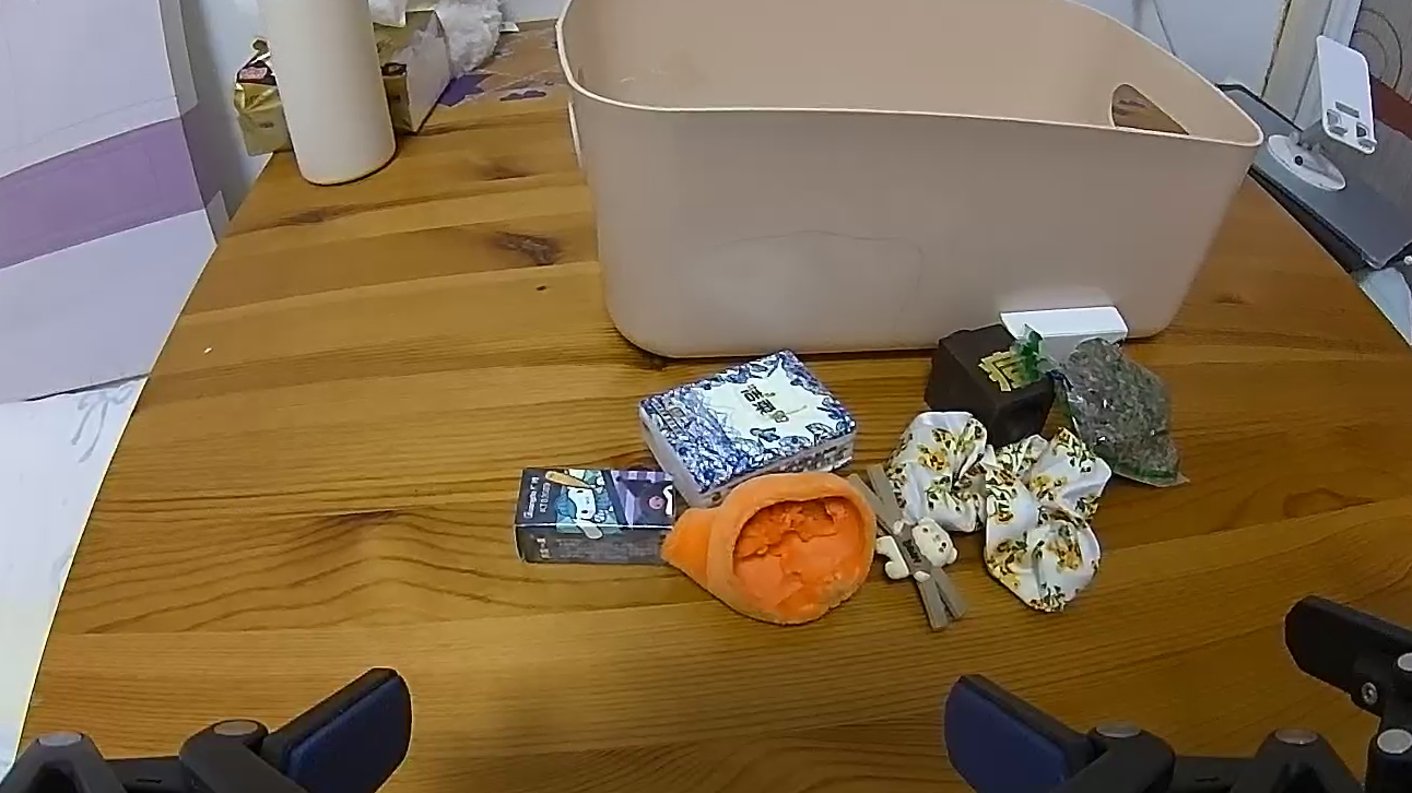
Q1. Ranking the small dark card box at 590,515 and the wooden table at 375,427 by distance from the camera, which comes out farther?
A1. wooden table

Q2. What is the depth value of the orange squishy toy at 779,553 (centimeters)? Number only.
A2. 24.8

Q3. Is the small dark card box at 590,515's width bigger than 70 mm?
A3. no

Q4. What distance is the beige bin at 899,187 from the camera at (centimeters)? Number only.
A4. 25.4

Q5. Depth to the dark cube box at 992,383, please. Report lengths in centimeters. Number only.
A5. 27.4

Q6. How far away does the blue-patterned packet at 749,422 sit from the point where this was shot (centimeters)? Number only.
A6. 27.4

